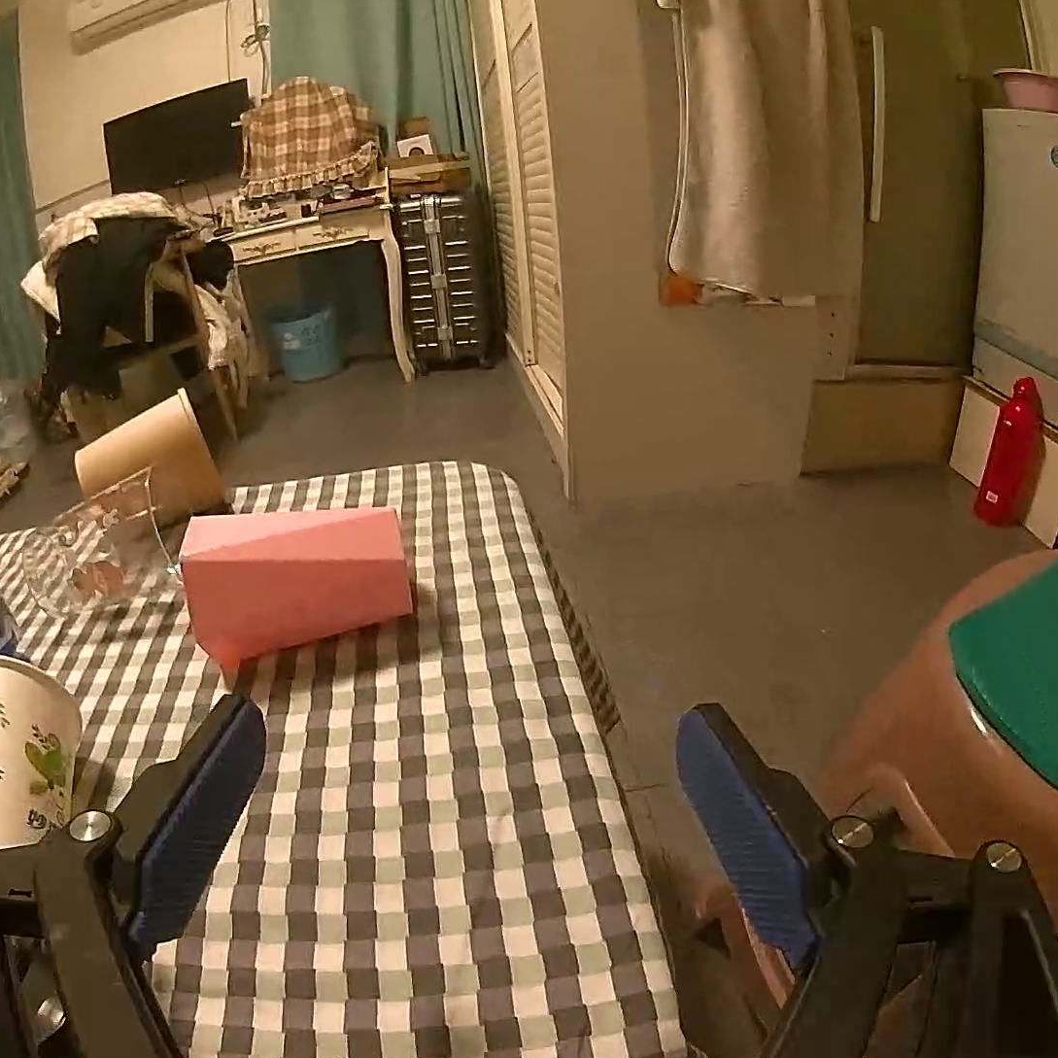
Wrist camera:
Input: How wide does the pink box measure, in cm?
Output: The physical width of the pink box comes out to 5.8cm.
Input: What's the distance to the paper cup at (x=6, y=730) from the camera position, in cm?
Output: The depth of the paper cup at (x=6, y=730) is 15.5cm.
